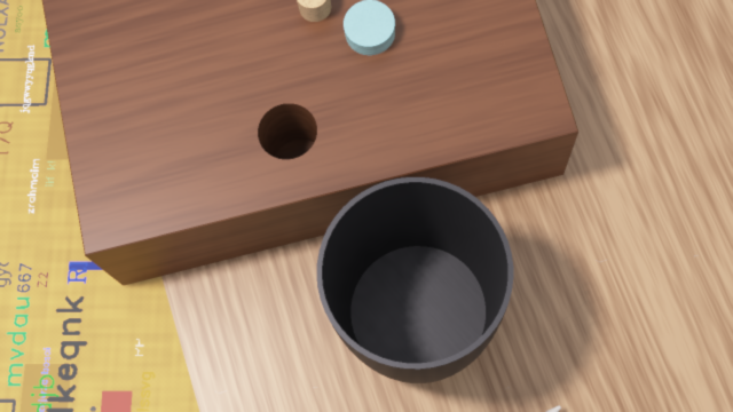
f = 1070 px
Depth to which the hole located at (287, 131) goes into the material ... 4.1 cm
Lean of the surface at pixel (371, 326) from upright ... 90°
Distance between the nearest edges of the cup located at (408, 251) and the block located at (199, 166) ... 1.0 cm
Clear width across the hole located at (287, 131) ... 2.4 cm
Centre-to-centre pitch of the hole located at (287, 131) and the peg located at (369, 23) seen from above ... 5.4 cm
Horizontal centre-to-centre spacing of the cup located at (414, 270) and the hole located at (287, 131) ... 8.1 cm
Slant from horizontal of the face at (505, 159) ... 90°
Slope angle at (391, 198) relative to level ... 89°
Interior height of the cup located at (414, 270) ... 7.3 cm
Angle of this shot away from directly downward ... 17°
